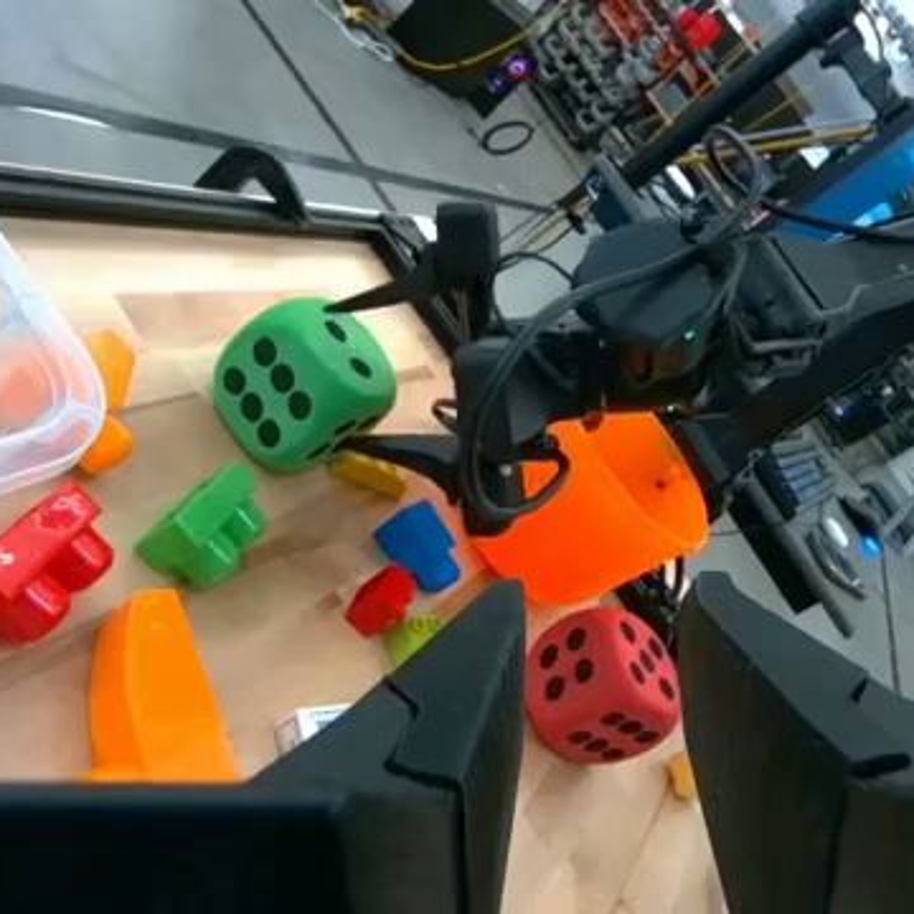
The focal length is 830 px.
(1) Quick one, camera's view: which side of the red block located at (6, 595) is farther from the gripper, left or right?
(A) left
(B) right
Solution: (A) left
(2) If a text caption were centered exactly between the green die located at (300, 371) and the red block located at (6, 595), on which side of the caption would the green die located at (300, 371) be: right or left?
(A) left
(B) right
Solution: (B) right
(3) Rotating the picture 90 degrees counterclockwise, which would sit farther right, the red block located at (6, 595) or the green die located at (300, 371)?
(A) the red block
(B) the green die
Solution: (A) the red block
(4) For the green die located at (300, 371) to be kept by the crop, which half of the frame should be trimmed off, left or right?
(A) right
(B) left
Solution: (A) right
